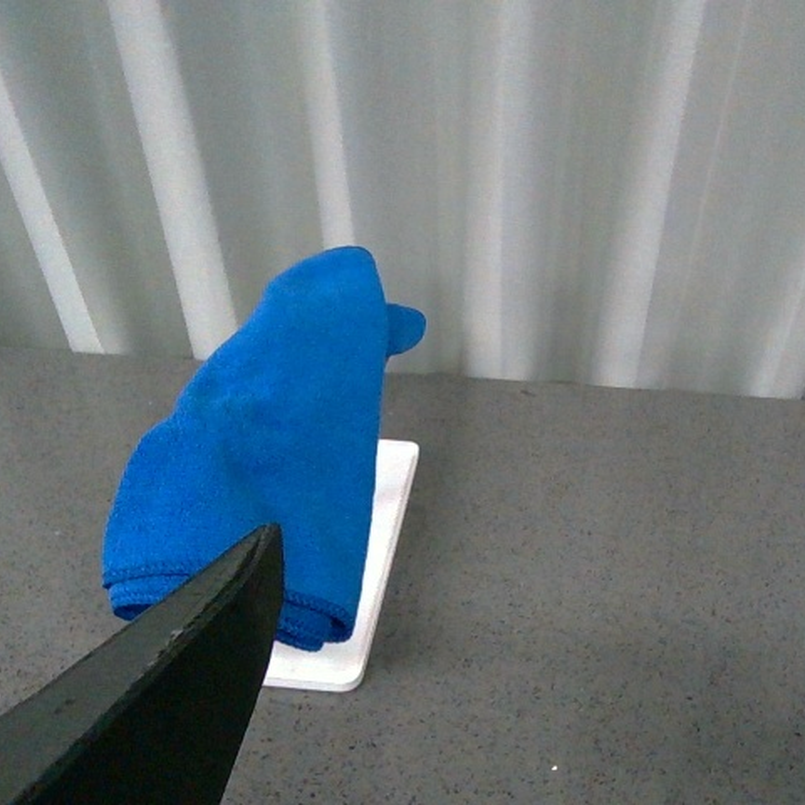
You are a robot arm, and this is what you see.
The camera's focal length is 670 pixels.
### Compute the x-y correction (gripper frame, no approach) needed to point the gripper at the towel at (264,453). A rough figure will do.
5 inches left; 4 inches down

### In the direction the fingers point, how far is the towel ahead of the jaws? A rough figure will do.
around 8 inches

